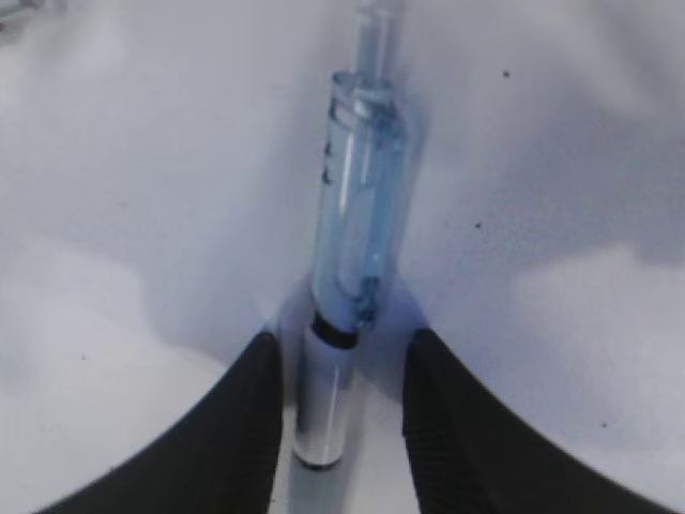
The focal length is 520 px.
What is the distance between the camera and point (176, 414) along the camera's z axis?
5.03 inches

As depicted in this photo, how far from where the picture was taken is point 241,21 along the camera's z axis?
3.80 inches

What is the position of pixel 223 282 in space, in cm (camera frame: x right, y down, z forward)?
(-2.7, 1.0, 11.5)

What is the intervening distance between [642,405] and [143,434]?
11.9 centimetres

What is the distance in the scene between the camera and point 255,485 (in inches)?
3.58

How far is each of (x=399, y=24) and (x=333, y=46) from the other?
0.50 inches

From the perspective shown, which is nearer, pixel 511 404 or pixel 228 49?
pixel 228 49

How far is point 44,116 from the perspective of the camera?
0.104 metres

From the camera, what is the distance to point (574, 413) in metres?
0.123

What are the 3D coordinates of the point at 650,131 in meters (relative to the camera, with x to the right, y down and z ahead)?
(0.058, -0.020, 0.101)

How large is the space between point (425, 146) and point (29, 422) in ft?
0.382

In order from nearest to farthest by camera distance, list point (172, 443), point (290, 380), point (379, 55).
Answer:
point (172, 443) < point (379, 55) < point (290, 380)

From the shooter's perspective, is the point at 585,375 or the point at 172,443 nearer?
the point at 172,443

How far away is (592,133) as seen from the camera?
0.101m

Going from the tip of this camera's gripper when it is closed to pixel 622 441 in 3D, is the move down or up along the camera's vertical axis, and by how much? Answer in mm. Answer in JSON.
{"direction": "down", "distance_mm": 23}

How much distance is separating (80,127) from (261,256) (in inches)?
1.71

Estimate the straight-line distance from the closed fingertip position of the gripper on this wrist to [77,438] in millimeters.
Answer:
71

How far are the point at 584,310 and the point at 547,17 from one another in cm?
6.0

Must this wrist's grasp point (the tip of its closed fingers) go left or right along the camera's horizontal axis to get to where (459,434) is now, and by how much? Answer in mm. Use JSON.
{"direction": "right", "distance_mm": 18}

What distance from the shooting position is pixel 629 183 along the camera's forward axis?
0.342ft

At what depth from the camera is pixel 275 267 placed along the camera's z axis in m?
0.113

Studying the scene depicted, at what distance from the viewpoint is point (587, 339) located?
11.7 cm

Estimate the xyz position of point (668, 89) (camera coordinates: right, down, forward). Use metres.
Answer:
(0.060, -0.027, 0.098)

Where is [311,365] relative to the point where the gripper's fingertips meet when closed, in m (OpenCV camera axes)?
(-0.006, 0.003, -0.007)

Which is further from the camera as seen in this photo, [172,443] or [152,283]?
[152,283]

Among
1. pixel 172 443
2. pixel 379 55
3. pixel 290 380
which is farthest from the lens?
pixel 290 380

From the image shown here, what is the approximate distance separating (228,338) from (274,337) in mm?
12
